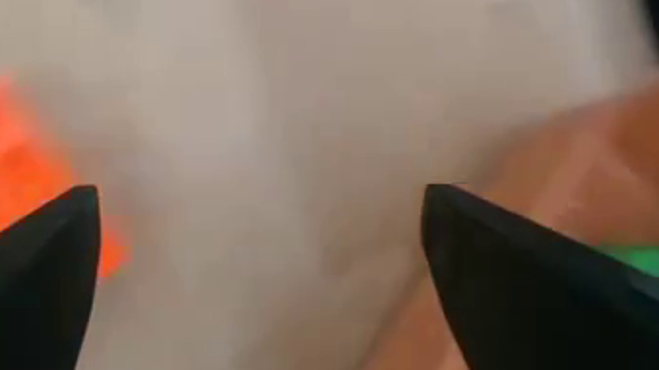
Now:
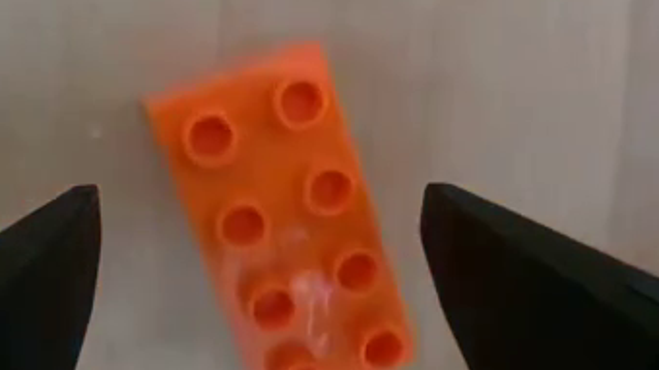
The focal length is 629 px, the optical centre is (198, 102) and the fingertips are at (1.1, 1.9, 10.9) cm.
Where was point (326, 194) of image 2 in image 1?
[17, 161]
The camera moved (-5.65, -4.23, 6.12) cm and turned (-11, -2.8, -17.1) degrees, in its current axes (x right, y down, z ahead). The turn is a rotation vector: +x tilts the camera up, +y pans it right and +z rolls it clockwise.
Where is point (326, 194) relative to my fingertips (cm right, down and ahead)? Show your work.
In image 1: (17, 161)
Lens distortion: small
Without the rotation = (17, 161) rotated by (11, 2.8, 17.1) degrees = (57, -10)
Shift in x = 57 - 326 = -269 px
Pixels from centre = 57 - 198 = -141 px
Depth = (focal length * move right - pixels from centre * move ahead) / shift = (629 * (-5.65) - (-141) * 6.12) / (-269) = (-3553.85 - (-862.92)) / (-269) = -2690.93 / (-269) = 10.0 cm
Right of the camera = (x - centre x) * depth / focal length = (326 - 198) * 10.0 / 629 = 2.0 cm
Down from the camera = (y - centre y) * depth / focal length = (194 - 102) * 10.0 / 629 = 1.5 cm
Offset = (right, down, depth) - fingertips = (2.0, 1.5, 10.0) - (1.1, 1.9, 10.9) = (0.9, -0.4, -0.9) cm
Between the fingers? yes
